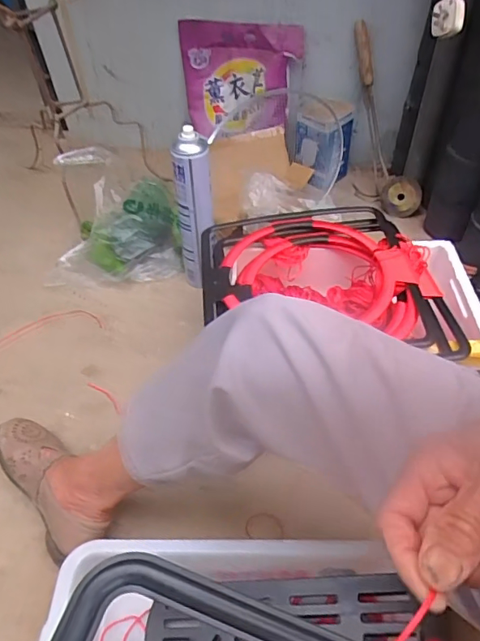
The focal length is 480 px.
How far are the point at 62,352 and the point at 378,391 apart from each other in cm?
70.6

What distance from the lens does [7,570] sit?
2.121ft

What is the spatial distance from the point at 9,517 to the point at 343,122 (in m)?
1.049

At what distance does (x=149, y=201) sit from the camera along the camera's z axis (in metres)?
1.054

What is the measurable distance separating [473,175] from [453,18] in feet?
0.987

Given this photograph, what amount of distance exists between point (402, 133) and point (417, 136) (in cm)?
6.6

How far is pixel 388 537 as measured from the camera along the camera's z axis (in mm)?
241

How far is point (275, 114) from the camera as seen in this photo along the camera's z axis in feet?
3.868

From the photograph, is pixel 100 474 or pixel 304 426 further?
pixel 100 474

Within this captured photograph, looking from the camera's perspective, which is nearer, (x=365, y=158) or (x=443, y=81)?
(x=443, y=81)

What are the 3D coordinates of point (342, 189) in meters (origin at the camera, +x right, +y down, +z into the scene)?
(0.265, -0.339, 1.247)

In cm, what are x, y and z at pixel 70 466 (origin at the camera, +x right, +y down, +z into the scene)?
(-21.9, 18.9, 61.5)

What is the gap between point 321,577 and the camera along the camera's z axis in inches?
22.35

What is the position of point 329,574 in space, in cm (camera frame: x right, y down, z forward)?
(11.0, 31.0, 58.2)

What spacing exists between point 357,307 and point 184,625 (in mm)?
545

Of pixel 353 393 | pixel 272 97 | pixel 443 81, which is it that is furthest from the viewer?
pixel 272 97

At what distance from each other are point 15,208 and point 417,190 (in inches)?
40.18

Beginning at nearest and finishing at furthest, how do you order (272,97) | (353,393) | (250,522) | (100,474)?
(353,393)
(100,474)
(250,522)
(272,97)

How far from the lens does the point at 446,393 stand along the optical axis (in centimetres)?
35.3

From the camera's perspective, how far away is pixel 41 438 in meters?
0.700

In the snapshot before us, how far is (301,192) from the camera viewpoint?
42.20 inches

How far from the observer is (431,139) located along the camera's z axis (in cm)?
109.2

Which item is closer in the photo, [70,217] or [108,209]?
[108,209]
